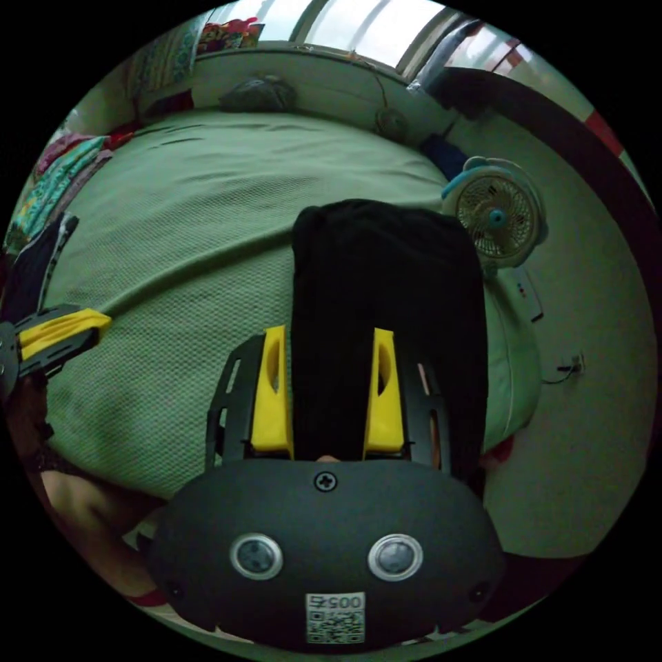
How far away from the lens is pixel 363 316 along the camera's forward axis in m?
0.167

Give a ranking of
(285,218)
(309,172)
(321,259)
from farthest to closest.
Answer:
1. (309,172)
2. (285,218)
3. (321,259)

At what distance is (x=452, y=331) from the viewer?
196 millimetres

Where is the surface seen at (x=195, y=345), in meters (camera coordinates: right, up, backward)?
(-0.164, -0.011, -0.195)

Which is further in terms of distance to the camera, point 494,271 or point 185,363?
point 494,271

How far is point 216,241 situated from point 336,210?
185 mm

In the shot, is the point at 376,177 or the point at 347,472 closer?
the point at 347,472

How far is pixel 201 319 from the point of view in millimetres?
204

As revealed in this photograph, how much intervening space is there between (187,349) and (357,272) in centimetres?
21.2

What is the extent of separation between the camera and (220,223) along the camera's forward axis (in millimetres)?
251

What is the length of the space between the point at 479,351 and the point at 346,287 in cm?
19.9

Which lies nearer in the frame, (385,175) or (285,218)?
(285,218)

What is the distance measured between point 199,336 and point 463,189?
23.64 inches

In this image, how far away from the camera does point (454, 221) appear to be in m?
0.250

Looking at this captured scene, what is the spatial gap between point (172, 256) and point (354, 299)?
0.272 metres

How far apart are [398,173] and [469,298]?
59.0 centimetres

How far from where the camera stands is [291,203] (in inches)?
11.97

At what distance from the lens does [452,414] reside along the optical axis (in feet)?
0.567

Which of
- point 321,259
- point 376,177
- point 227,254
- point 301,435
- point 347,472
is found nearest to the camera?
point 347,472

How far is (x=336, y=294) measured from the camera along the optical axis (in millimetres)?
170

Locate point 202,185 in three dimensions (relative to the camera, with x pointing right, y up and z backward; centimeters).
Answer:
(-26.1, 29.8, -25.9)

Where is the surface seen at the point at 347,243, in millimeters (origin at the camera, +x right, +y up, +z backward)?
(14, 94, -183)

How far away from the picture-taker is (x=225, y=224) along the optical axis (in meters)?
0.253
